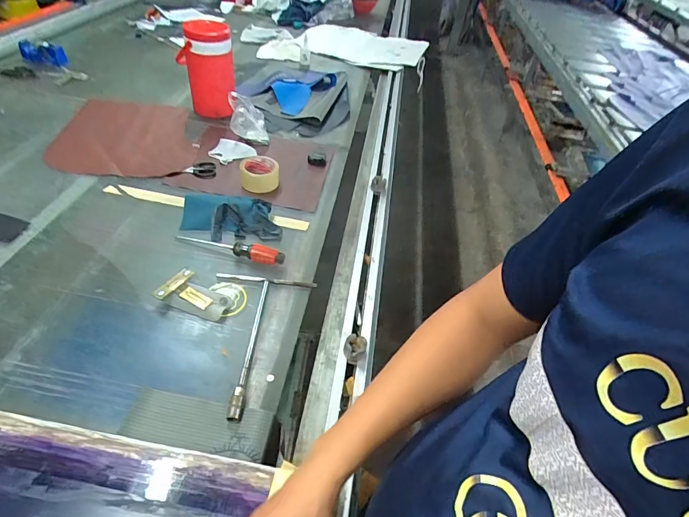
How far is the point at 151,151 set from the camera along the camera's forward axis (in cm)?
111.9

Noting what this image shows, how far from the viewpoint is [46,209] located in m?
0.885

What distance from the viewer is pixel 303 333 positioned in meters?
1.459

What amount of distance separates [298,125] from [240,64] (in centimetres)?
101.0

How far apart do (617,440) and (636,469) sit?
1.3 centimetres

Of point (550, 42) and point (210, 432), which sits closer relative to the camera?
point (210, 432)

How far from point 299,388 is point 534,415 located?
45.17 inches

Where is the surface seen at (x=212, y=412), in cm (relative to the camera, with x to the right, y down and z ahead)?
(-20.2, 23.3, 59.9)

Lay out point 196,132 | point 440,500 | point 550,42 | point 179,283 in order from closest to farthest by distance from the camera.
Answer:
point 440,500, point 179,283, point 196,132, point 550,42

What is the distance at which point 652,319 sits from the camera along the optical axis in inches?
7.43

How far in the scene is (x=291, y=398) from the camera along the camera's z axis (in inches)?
49.96

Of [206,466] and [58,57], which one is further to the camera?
[58,57]

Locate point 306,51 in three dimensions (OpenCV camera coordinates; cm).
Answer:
(-18.3, -98.2, 186.0)

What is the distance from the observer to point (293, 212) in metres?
0.962

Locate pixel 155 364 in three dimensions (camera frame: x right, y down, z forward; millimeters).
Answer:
(-313, 175, 650)

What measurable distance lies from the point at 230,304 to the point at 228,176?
1.520ft

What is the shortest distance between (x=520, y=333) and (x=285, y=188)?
0.774 m

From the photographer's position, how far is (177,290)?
73.5 cm

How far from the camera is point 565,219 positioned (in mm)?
303

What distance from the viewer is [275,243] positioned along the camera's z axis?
34.60 inches

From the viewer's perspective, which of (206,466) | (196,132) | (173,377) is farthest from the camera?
(196,132)

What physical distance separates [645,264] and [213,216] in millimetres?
833
